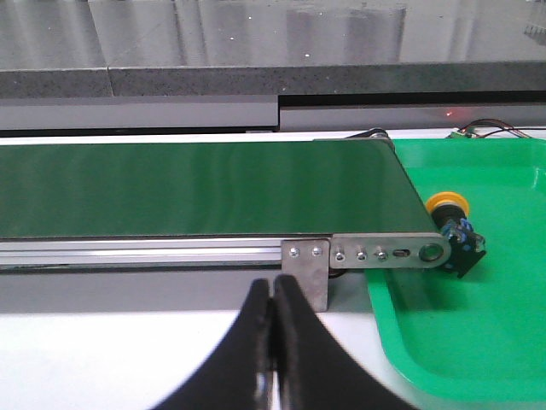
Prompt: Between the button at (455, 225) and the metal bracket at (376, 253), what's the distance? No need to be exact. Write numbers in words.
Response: Four inches.

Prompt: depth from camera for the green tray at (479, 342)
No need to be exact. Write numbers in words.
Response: Eleven inches.

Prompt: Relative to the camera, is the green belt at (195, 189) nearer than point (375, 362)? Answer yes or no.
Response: No.

